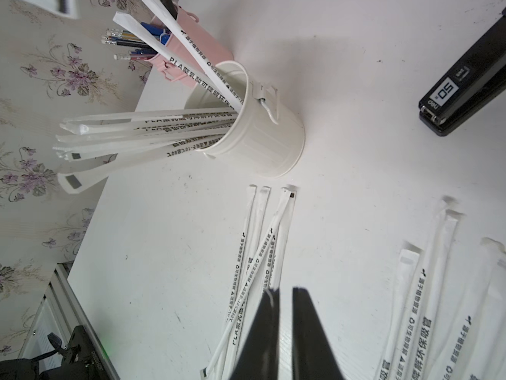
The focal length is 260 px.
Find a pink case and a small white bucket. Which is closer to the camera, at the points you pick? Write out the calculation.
Pink case: pixel (217, 53), depth ≈ 42.8 cm
Small white bucket: pixel (263, 142), depth ≈ 26.9 cm
Compare the depths: 26.9 < 42.8
Answer: small white bucket
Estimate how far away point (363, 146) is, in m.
0.28
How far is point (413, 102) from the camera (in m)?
0.27
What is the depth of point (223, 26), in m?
0.51
